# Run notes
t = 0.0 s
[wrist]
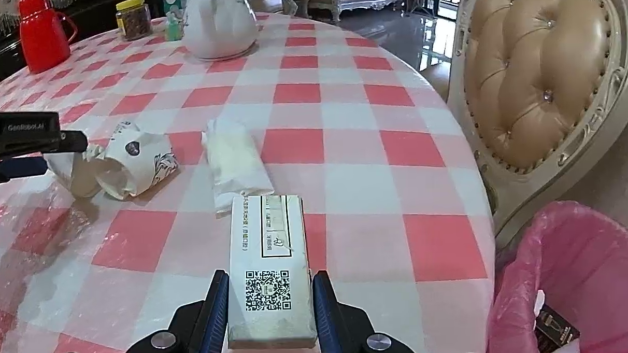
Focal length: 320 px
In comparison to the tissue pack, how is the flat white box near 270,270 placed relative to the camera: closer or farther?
closer
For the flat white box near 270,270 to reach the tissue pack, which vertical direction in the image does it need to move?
up
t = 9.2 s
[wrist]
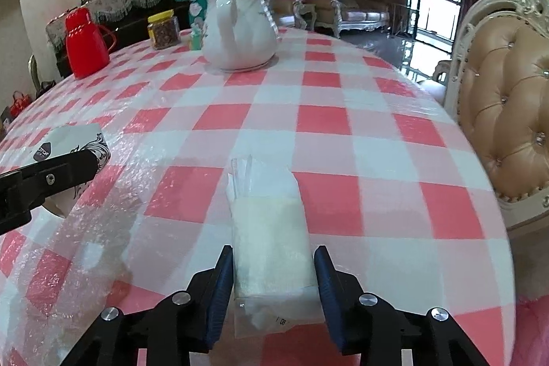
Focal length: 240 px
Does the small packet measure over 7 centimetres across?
nope
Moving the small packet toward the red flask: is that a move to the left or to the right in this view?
left
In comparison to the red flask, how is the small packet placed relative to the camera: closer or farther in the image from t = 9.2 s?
closer
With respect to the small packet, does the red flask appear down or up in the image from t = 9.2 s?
up
